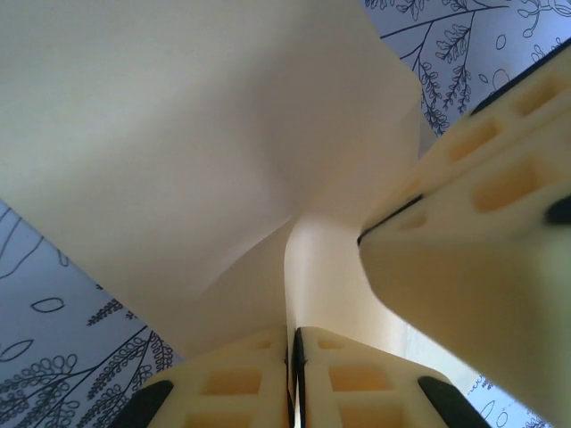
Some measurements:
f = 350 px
<question>Can you tell how far pixel column 525, row 102 is from the camera?</question>
<answer>0.062 m.</answer>
<question>What's the distance from my viewpoint to the sheet located at column 179, row 133?</question>
<answer>0.080 m.</answer>
<question>What distance separates pixel column 244, row 63 from the sheet located at column 179, row 133?</question>
<answer>0.024 m.</answer>
<question>For pixel column 366, row 312 and pixel column 45, row 406, which is farther from the camera?</question>
<answer>Pixel column 366, row 312.</answer>
<question>What's the depth of pixel column 241, row 176 in this frame?</question>
<answer>0.087 m.</answer>
